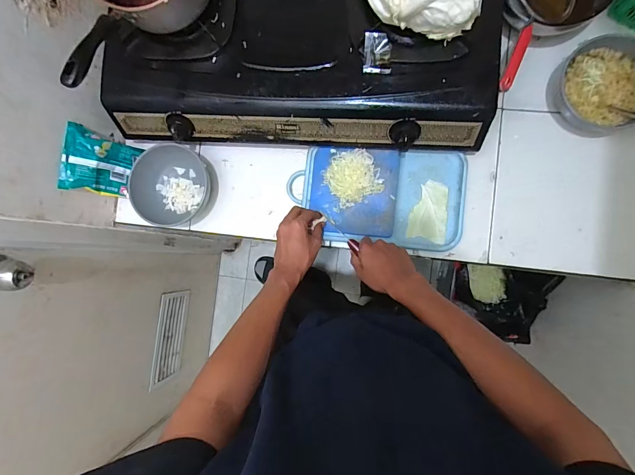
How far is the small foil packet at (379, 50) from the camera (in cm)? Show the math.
Opposite edges: (377, 31), (377, 73)
True size ≈ 6.9 cm
Size in the image = 73 − 31 = 42 px
Focal length ≈ 350 px
Distance from the camera = focal length × true size ÷ size in the image = 350 × 6.9 ÷ 42 = 57.5 cm
